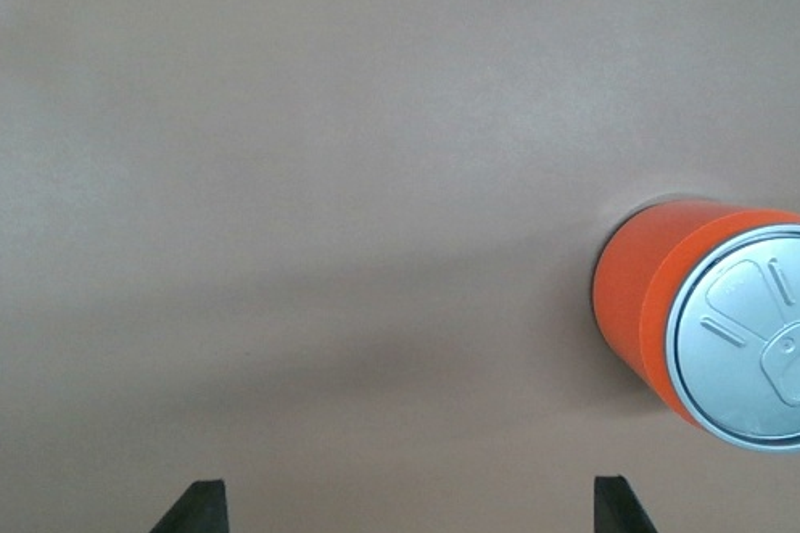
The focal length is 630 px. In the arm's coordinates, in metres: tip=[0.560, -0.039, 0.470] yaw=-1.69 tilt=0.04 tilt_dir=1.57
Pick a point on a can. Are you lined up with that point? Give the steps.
Can: pixel (758, 321)
Where the gripper would land: (455, 262)
Offset right in the picture: about 0.216 m
Offset up in the picture: about -0.019 m
Picture right, in the arm's axes = (cos(yaw), sin(yaw)) = (cos(-1.69), sin(-1.69)) = (-0.119, -0.993)
Picture up, in the arm's axes = (-sin(yaw), cos(yaw)) = (0.993, -0.119)
Move = offset right * picture right + offset up * picture up = 0.216 * (-0.119, -0.993) + (-0.019) * (0.993, -0.119) = (-0.045, -0.212) m
Target = tip + move = (0.560, -0.039) + (-0.045, -0.212) = (0.515, -0.251) m
Distance to move = sqrt((-0.045)^2 + (-0.212)^2) = 0.217 m
Lined up (within 0.02 m)? 0.217 >= 0.02, so no
